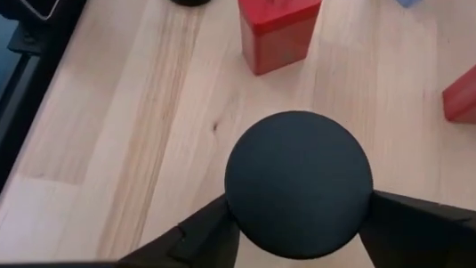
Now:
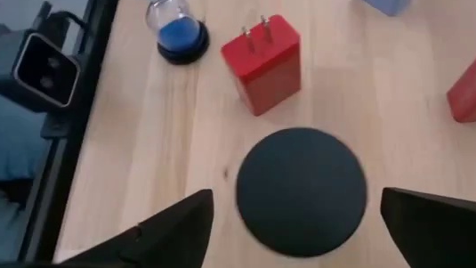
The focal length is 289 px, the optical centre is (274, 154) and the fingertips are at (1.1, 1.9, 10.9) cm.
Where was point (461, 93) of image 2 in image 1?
[457, 93]
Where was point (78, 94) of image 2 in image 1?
[61, 9]
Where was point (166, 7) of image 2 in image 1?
out of view
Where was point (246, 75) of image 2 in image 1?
[261, 24]
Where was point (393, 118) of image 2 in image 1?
[389, 106]
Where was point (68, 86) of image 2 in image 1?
out of view
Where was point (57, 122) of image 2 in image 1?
[31, 36]
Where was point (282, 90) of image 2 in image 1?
[291, 53]
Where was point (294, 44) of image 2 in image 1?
[315, 4]
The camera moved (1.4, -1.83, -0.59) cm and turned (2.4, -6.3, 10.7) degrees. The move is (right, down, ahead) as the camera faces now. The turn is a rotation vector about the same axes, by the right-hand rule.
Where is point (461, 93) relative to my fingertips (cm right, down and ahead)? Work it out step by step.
In image 1: (457, 93)
Lens distortion: small
Without the rotation = (457, 93) rotated by (-2.4, 6.3, -10.7) degrees = (488, 63)
Shift in y = 63 - 93 = -30 px
Pixels from centre = 63 - 154 = -91 px
Depth = (focal length · move down - pixels from centre · move ahead) / shift = (289 · (-1.83) - (-91) · (-0.59)) / (-30) = (-528.87 - 53.69) / (-30) = -582.56 / (-30) = 19.4 cm
Right of the camera = (x - centre x) · depth / focal length = (461 - 274) · 19.4 / 289 = 12.6 cm
Down from the camera = (y - centre y) · depth / focal length = (93 - 154) · 19.4 / 289 = -4.1 cm
From the fingertips = (right, down, depth) - fingertips = (12.6, -4.1, 19.4) - (1.1, 1.9, 10.9) = (11.5, -6.0, 8.5) cm
Would closing now pinch that exact spot? no
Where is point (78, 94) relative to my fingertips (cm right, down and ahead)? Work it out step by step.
In image 1: (61, 9)
Lens distortion: small
Without the rotation = (61, 9) rotated by (-2.4, 6.3, -10.7) degrees = (90, 69)
Shift in y = 69 - 94 = -25 px
Pixels from centre = 69 - 154 = -85 px
Depth = (focal length · move down - pixels from centre · move ahead) / shift = (289 · (-1.83) - (-85) · (-0.59)) / (-25) = (-528.87 - 50.15) / (-25) = -579.02 / (-25) = 23.2 cm
Right of the camera ≈ -15.9 cm
Down from the camera ≈ -4.8 cm
From the fingertips = (right, down, depth) - fingertips = (-15.9, -4.8, 23.2) - (1.1, 1.9, 10.9) = (-17.0, -6.7, 12.3) cm
Would closing now pinch that exact spot? no
